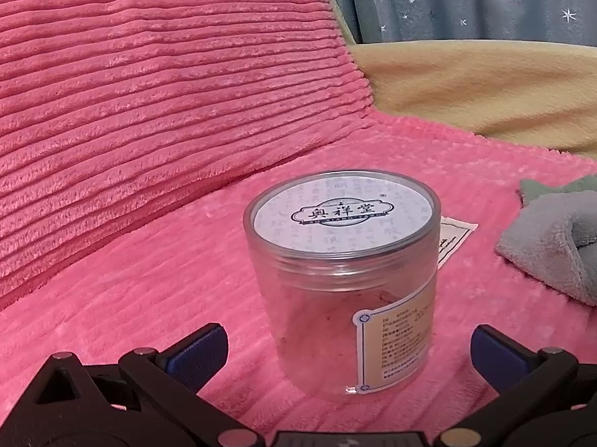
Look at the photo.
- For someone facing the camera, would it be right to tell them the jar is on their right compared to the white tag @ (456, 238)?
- yes
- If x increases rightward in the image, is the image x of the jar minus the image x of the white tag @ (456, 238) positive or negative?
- negative
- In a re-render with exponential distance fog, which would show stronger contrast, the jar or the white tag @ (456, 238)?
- the jar
